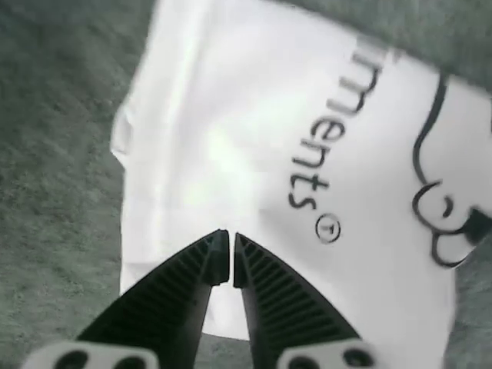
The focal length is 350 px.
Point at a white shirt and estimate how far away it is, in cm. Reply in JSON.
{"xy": [254, 138], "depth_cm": 15.0}
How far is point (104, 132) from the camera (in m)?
0.157
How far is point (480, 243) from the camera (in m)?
0.177
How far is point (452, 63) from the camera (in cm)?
14.2
